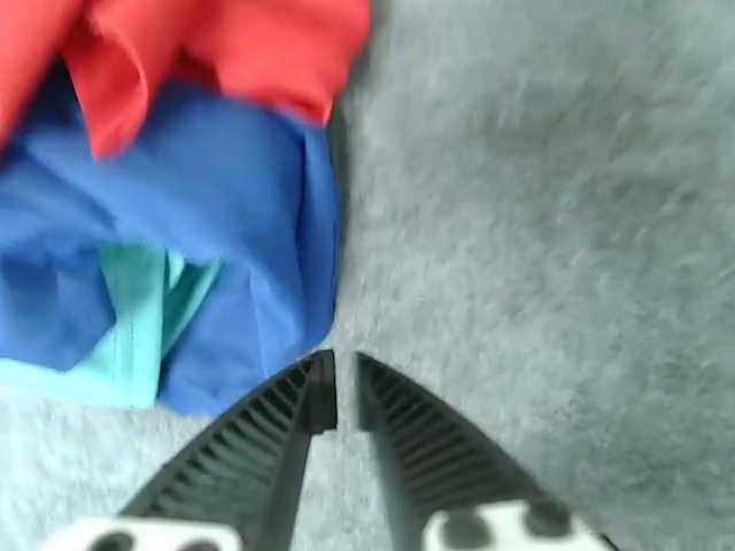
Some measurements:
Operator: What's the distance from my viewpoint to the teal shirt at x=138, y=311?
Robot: 199 mm
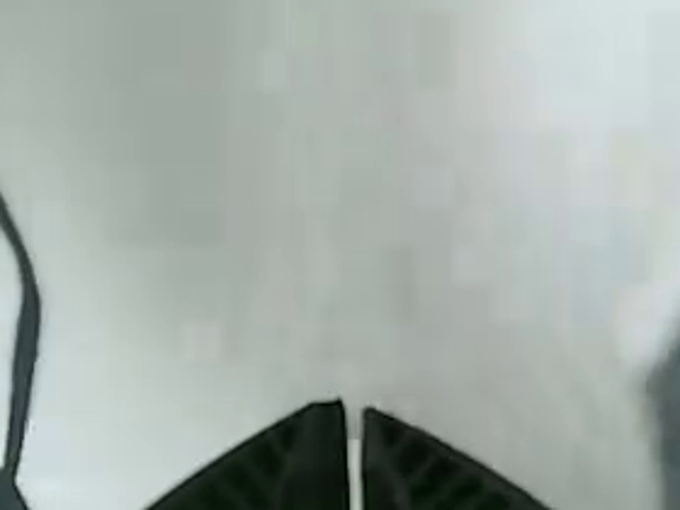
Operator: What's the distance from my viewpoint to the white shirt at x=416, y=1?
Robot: 145 mm
